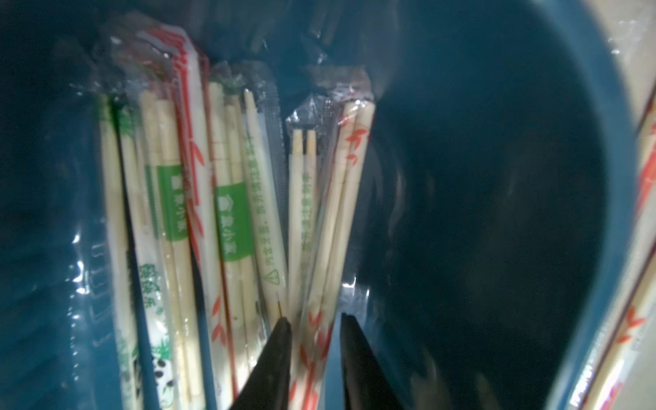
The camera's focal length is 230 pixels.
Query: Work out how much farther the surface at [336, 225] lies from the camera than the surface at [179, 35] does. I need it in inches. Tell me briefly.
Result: That's about 1.0 inches.
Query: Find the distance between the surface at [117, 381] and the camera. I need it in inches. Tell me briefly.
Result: Close to 4.3 inches.
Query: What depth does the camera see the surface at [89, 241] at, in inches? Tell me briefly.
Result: Roughly 3.7 inches.
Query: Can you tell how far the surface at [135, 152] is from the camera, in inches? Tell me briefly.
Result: I'd estimate 3.4 inches.
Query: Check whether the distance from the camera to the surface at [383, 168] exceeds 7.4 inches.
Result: no
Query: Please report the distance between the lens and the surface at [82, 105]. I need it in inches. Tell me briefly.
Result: Maybe 3.2 inches.
